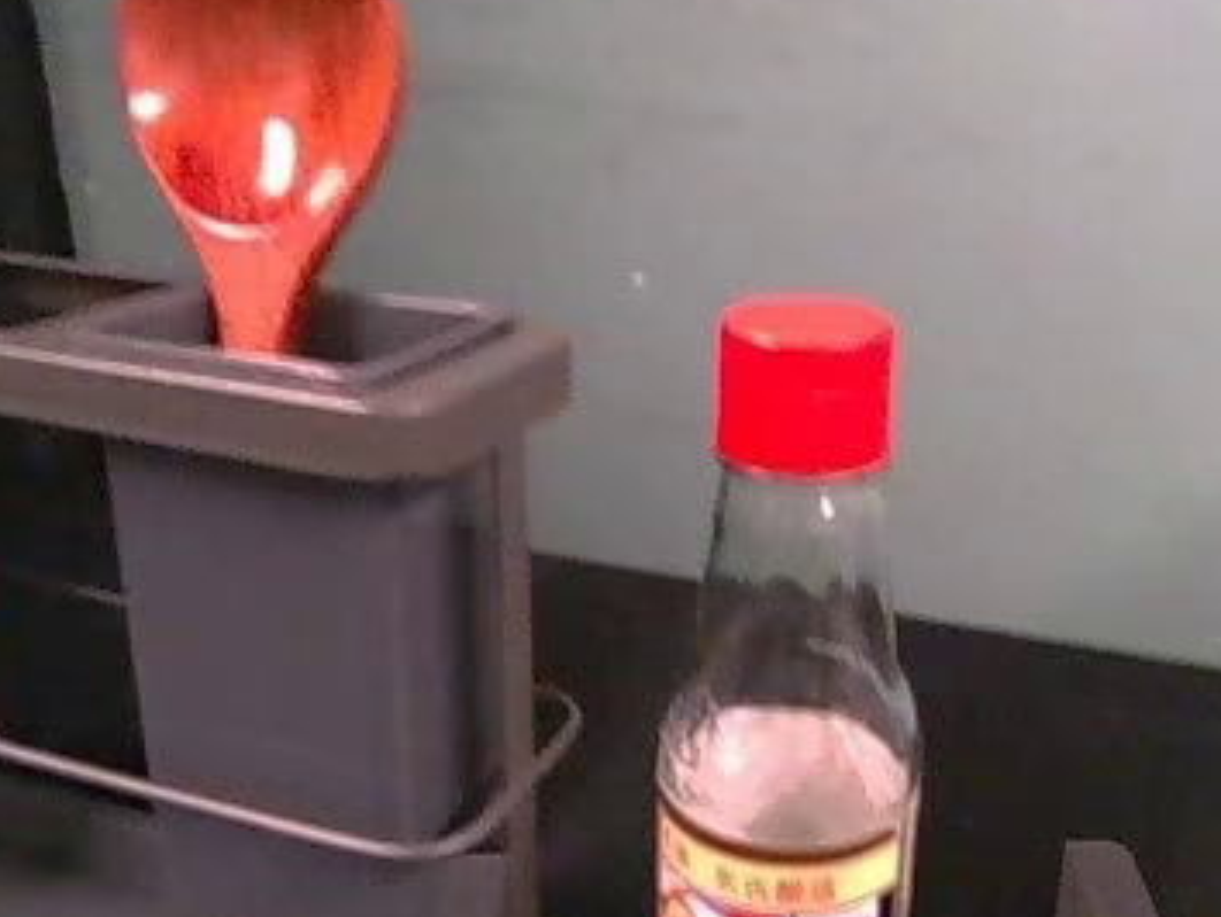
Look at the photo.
### Looking at the picture, what's the actual width of the cap at pixel <808, 363>?
The true width of the cap at pixel <808, 363> is 1.0 inches.

### Which is the far one, the bottle at pixel <791, 725> or the spoon at pixel <256, 12>?
Of the two, the bottle at pixel <791, 725> and the spoon at pixel <256, 12>, the farther is the spoon.

